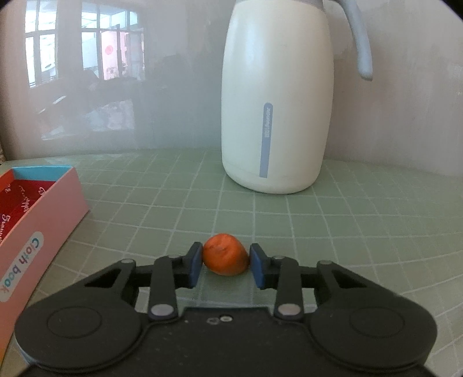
Estimate the distance that separates the green gridded worktop near (333, 220) and the white jug near (278, 99). Measure in centimetres. Number only.
13.1
Any idea how wide the small orange fruit near (225, 254) is? Measure in centimetres. Number only.
3.5
For the log: distance between the small orange fruit near (225, 254) and the pink-sided box near (43, 226)? Measure in centimetres. Number only.
16.6
Work out which of the pink-sided box near (43, 226) and the green gridded worktop near (333, 220) is closer to the camera.
pink-sided box
What distance is the small orange fruit near (225, 254) from the camera at? Measure in centimetres. Number only.
14.4
How far off is the white jug near (278, 99) from whoever took this picture? Measure in centimetres. Number only.
18.0
